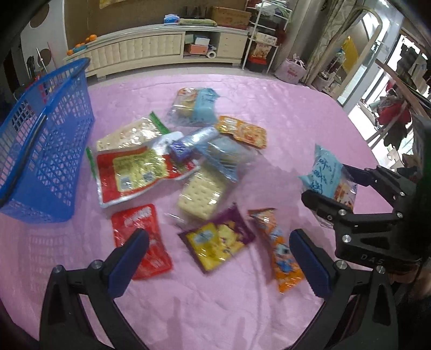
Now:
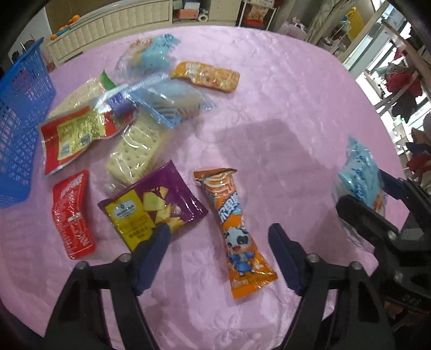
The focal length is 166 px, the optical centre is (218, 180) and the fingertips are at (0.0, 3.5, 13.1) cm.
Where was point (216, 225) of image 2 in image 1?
[263, 246]
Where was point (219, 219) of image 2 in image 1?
[268, 240]
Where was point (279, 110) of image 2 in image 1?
[297, 164]
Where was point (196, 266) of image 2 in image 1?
[250, 275]
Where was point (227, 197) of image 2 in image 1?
[274, 226]
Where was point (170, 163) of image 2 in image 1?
[233, 203]
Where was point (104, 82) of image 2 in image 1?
[156, 124]
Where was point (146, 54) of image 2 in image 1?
[196, 107]
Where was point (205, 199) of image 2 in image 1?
[255, 229]
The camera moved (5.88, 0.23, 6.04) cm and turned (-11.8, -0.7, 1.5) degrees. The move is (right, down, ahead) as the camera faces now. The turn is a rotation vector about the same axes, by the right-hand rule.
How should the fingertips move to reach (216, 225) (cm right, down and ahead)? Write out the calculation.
In image 1: (263, 246)
Lens distortion: too large to triangulate
Depth by eye ≈ 13.4 cm
Right of the camera = (x − centre x) × depth ÷ focal length = (216 − 218) × 13.4 ÷ 166 = -0.2 cm
Down from the camera = (y − centre y) × depth ÷ focal length = (225 − 180) × 13.4 ÷ 166 = 3.6 cm
Offset = (right, down, depth) − fingertips = (-0.2, 3.6, 13.4) − (0.0, 3.5, 13.1) = (-0.2, 0.1, 0.3) cm
If I closed now, would that point be between the fingertips? yes
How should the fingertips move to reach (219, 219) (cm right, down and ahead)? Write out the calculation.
In image 1: (268, 240)
Lens distortion: too large to triangulate
Depth by eye ≈ 13.5 cm
Right of the camera = (x − centre x) × depth ÷ focal length = (219 − 218) × 13.5 ÷ 166 = 0.1 cm
Down from the camera = (y − centre y) × depth ÷ focal length = (219 − 180) × 13.5 ÷ 166 = 3.2 cm
Offset = (right, down, depth) − fingertips = (0.1, 3.2, 13.5) − (0.0, 3.5, 13.1) = (0.1, -0.3, 0.4) cm
If I closed now, would that point be between the fingertips? yes
